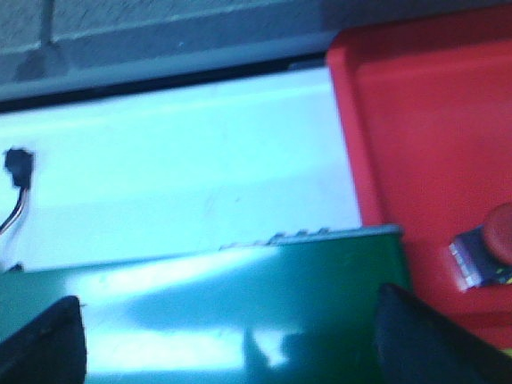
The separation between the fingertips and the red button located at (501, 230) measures 0.194 meters.
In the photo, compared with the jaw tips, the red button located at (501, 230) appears higher.
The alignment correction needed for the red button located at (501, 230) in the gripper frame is 0.147 meters right and 0.028 meters down.
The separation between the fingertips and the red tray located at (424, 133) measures 0.287 meters.
